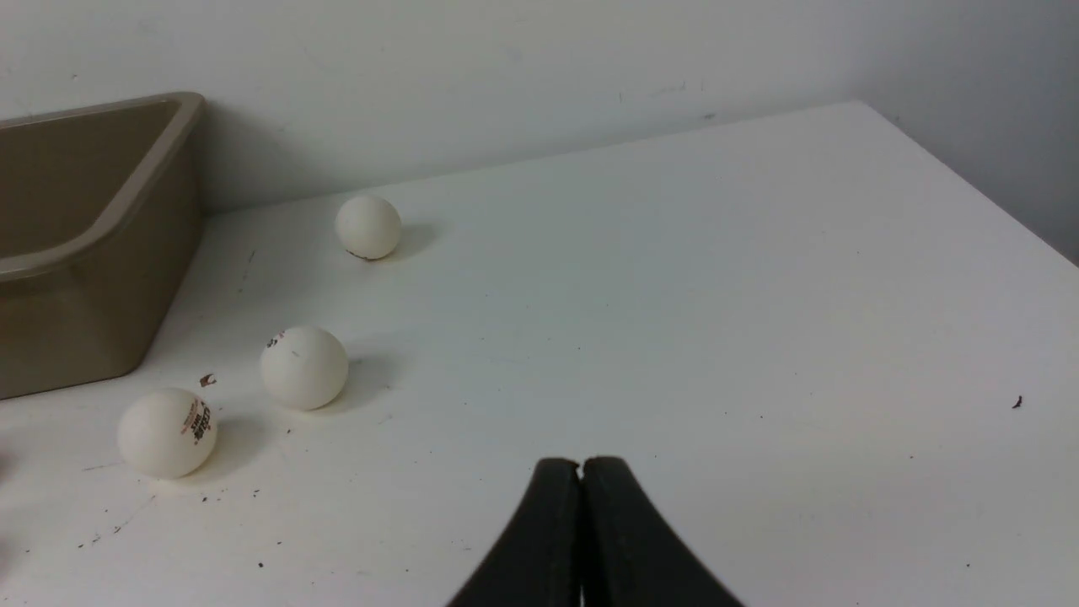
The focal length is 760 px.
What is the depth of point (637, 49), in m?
0.545
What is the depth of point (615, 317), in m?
0.405
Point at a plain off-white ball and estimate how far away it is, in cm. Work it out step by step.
Position in the image: (368, 220)
Endpoints: (336, 216), (398, 237)
Apparent size = √((398 − 336)² + (237 − 216)²) = 65 px
True size ≈ 3.9 cm
Depth = focal length × true size / apparent size = 760 × 3.9 / 65 = 45.6 cm
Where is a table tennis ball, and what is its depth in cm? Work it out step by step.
Position in the image: (166, 432)
Endpoints: (146, 394), (186, 473)
Apparent size = √((186 − 146)² + (473 − 394)²) = 89 px
True size ≈ 3.9 cm
Depth = focal length × true size / apparent size = 760 × 3.9 / 89 = 33.3 cm
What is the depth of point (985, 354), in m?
0.350
